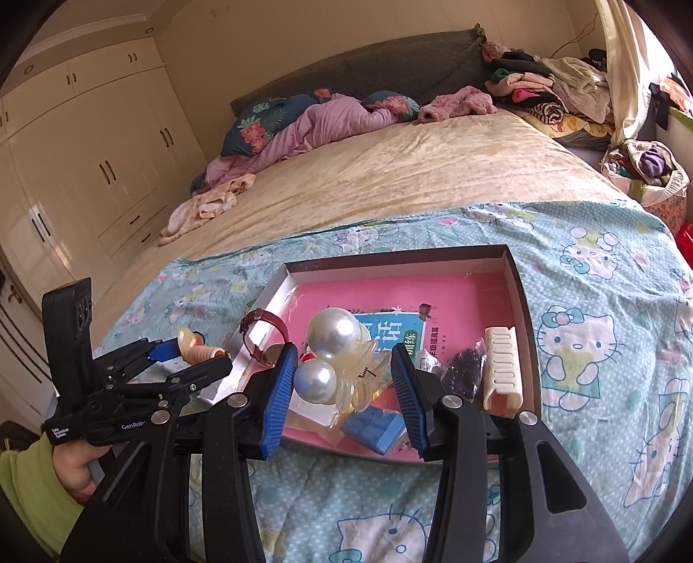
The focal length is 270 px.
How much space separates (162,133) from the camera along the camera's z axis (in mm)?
1846

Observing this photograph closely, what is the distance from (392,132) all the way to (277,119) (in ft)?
2.132

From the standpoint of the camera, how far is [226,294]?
431 millimetres

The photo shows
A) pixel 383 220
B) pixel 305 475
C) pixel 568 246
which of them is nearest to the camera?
pixel 305 475

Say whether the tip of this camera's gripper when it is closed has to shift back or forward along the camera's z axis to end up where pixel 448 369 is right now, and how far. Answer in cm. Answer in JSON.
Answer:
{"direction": "forward", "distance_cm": 5.6}

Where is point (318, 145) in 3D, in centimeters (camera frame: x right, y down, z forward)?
(-14.0, -77.1, 133.0)

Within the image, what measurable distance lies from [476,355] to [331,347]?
12.5 centimetres

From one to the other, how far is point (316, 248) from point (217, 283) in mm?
212

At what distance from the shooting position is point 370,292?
0.322 metres

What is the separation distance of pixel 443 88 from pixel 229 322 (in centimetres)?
189.3

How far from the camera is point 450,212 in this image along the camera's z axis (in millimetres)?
404

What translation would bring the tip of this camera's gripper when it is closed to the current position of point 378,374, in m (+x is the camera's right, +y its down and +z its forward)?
(0.015, 0.005, -0.013)

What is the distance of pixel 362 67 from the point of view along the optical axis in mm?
1427

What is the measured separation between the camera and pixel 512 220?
335mm

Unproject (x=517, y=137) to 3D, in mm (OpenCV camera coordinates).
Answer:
(566, -481, 632)

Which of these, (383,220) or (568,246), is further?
(383,220)

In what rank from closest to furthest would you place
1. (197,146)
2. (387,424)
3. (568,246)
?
1. (387,424)
2. (568,246)
3. (197,146)

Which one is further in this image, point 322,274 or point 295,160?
point 295,160

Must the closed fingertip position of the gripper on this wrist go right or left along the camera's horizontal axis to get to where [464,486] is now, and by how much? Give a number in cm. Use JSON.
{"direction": "right", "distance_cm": 2.5}

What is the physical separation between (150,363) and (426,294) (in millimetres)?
296

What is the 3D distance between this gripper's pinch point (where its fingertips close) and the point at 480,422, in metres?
0.078

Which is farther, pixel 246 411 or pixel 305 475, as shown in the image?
pixel 305 475

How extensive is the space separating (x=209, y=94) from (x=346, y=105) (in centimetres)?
171.8

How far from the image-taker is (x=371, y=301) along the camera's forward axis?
31.1 centimetres

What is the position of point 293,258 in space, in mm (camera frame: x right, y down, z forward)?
(-88, -44, 451)

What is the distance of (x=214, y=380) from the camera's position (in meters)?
0.169

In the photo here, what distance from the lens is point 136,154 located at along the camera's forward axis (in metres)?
1.630
